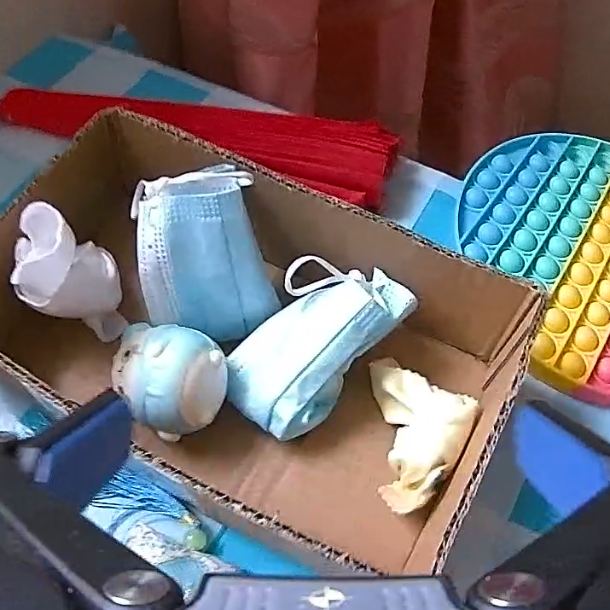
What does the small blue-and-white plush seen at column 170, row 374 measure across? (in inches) 1.9 inches
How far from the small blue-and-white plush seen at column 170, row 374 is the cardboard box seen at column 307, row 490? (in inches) 3.1 inches
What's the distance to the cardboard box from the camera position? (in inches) 10.4 inches
